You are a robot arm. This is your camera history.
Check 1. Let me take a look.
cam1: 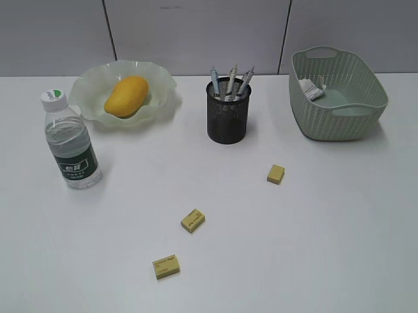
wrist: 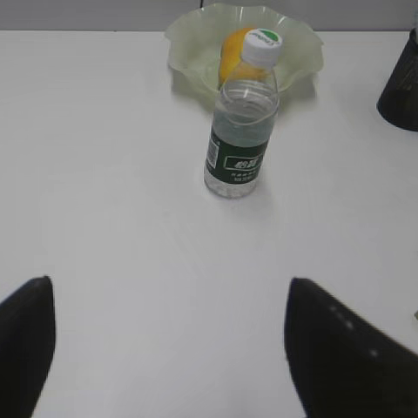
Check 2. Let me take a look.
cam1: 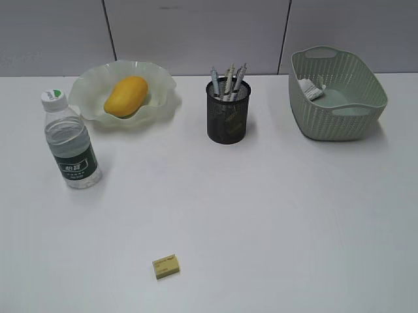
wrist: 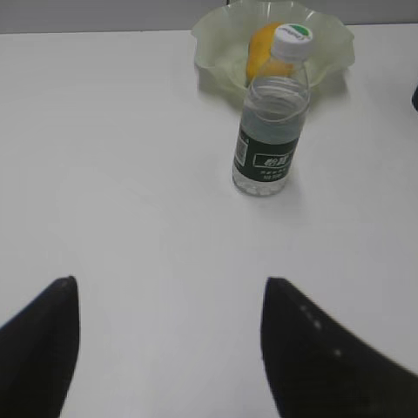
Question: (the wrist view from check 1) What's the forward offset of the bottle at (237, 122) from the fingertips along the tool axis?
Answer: 0.280 metres ahead.

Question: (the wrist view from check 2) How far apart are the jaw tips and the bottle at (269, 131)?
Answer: About 0.294 metres straight-line.

